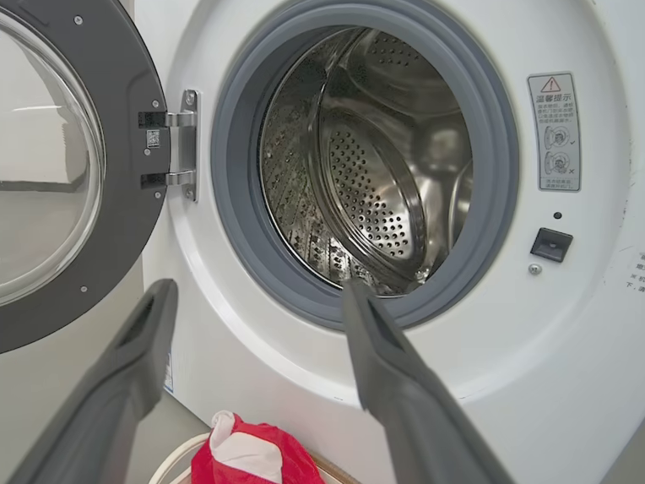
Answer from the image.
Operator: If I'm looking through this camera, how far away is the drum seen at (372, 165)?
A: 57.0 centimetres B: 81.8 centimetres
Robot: B
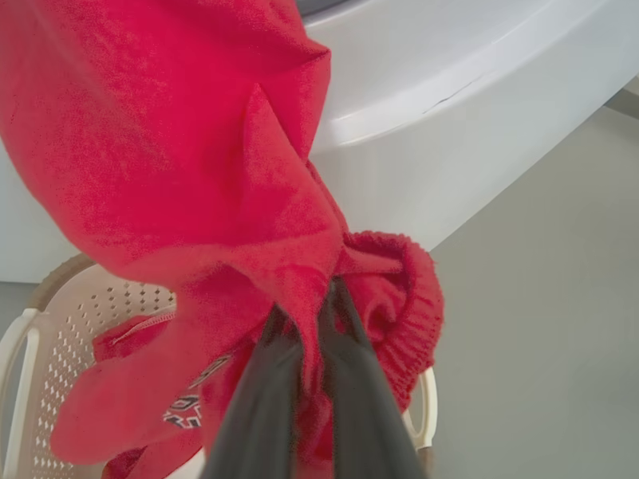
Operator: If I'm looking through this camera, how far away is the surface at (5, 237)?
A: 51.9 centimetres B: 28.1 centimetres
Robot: B
